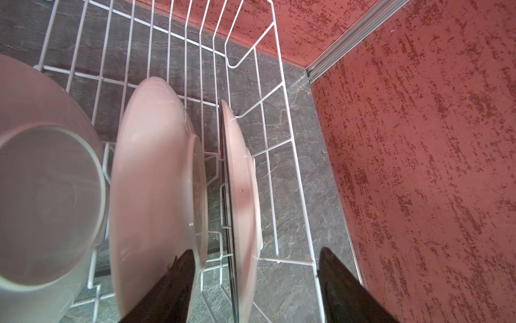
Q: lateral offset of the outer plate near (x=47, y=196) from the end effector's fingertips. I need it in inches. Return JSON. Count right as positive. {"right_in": -5.6}
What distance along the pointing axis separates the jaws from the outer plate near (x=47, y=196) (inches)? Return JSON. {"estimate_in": 1.4}
